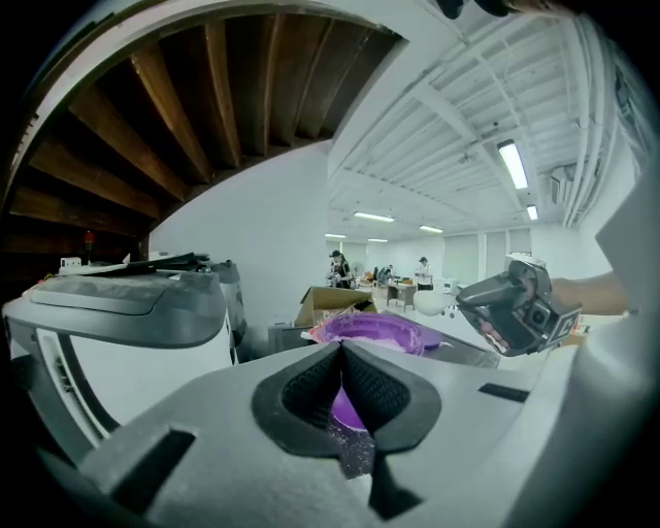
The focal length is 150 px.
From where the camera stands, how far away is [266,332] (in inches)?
54.28

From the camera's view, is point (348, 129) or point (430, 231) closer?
point (348, 129)

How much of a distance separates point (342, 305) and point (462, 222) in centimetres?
518.9

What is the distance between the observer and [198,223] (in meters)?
1.06

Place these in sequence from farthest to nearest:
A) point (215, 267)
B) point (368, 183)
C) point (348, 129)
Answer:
point (368, 183) → point (348, 129) → point (215, 267)

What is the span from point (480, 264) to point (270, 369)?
662.0 cm

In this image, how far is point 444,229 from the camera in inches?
189.48

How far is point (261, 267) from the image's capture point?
1.32 m

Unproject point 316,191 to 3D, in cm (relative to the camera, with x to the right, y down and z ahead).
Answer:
(-19.3, -75.0, 150.4)

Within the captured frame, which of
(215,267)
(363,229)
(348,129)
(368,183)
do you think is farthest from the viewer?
(363,229)

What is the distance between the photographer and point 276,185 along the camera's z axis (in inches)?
52.10

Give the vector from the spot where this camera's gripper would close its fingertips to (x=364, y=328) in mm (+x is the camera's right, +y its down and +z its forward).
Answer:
(56, 85, 212)

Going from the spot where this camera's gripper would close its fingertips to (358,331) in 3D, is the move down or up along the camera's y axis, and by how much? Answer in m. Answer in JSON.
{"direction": "down", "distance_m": 0.092}

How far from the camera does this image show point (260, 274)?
1.32 metres

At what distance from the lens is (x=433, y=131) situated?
50.03 inches

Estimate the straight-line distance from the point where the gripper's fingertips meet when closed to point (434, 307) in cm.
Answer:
14.7

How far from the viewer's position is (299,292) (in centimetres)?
149.7

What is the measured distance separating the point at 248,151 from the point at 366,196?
2577mm

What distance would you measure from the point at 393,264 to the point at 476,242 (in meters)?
3.22

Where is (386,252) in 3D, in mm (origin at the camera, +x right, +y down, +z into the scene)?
(1877, -455, 5567)

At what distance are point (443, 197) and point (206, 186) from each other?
4009mm

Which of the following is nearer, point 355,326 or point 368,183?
point 355,326

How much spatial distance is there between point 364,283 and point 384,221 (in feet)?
7.34

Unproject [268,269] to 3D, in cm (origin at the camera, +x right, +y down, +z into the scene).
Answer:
(-60.1, 4.7, 135.3)

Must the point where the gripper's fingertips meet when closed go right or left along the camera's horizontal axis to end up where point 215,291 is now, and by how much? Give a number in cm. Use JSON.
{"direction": "left", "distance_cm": 31.3}

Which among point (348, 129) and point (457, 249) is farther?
point (457, 249)

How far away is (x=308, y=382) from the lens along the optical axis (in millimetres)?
72
